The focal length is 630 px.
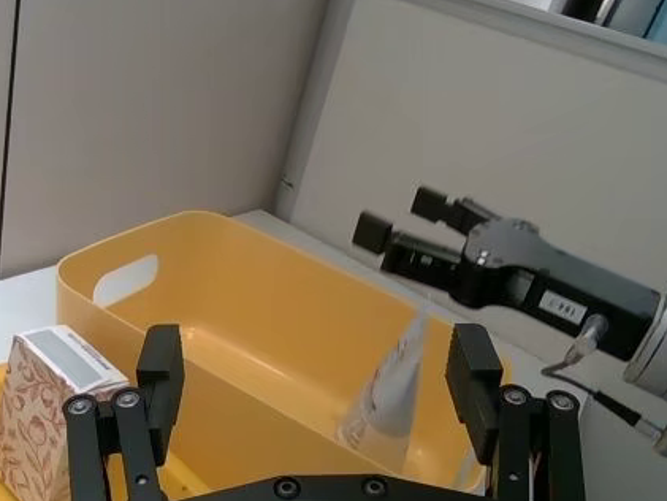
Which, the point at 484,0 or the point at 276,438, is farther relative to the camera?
the point at 484,0

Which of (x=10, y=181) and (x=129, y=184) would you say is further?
(x=129, y=184)

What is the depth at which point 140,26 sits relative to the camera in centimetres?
54.3

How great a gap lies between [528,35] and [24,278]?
0.563 meters

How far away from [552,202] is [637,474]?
0.323 metres

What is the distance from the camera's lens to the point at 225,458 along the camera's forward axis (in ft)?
1.157

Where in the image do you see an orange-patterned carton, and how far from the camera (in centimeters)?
(45, 398), 33.8 centimeters

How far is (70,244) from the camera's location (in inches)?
24.19

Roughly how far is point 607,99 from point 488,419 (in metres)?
0.575

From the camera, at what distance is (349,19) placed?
74.4cm

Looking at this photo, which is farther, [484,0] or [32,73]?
[484,0]

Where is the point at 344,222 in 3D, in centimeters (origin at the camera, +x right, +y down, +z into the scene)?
(1.3, -3.5, 80.8)

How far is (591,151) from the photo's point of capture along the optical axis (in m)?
0.661

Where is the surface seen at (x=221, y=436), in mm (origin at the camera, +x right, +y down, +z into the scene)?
(-65, 107, 351)

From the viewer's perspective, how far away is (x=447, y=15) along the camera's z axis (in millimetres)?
690

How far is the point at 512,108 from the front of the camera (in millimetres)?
687

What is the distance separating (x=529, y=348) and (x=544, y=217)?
0.155 m

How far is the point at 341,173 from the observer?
0.788 meters
